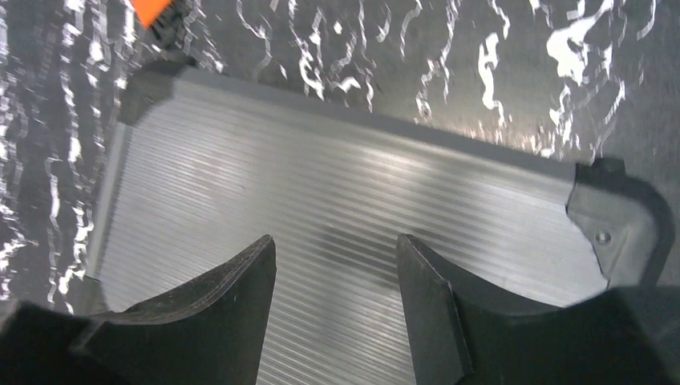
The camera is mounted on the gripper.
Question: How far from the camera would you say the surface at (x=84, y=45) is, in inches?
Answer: 14.6

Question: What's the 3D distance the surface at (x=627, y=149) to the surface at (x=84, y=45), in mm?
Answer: 510

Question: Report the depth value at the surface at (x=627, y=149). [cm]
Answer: 23.8

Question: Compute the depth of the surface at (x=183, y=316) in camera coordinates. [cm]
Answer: 6.4

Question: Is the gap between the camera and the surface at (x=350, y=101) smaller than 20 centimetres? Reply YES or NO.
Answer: NO

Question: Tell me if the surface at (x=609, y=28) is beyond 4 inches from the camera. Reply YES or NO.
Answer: YES

